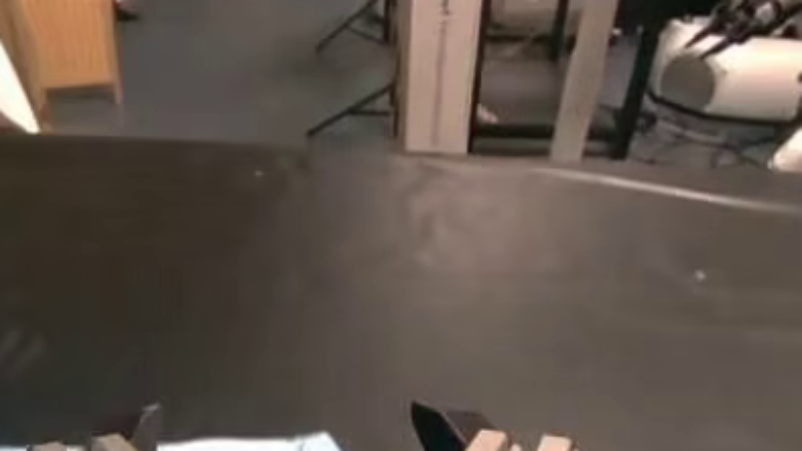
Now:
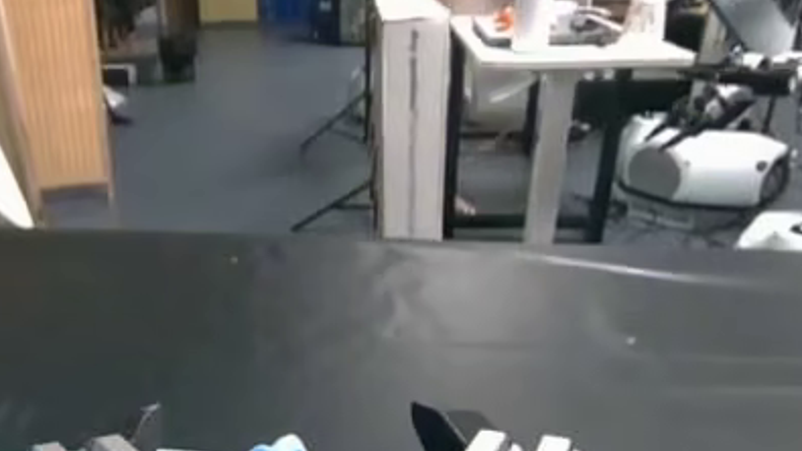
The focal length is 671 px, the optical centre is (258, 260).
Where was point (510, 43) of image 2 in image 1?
out of view
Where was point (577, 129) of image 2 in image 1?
[611, 33]
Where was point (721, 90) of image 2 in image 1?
out of view
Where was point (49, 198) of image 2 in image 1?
[54, 98]
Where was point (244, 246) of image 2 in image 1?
[268, 159]
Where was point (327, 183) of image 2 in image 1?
[343, 88]
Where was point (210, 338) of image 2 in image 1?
[233, 262]
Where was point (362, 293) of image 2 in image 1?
[400, 214]
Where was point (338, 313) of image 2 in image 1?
[373, 237]
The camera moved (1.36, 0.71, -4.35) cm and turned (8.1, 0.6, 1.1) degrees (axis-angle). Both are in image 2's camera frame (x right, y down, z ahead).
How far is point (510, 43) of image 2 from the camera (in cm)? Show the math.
Same point in image 1: out of view, so can't triangulate
Depth by eye ~ 127.9 cm
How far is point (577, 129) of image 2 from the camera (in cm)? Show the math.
Same point in image 1: (611, 33)
Lens distortion: small
Without the rotation = (611, 33) rotated by (-8.1, -0.6, -1.1) degrees = (586, 129)
Parallax in x = 586 - 577 = 9 px, too small to triangulate
Depth by eye ~ 316.6 cm
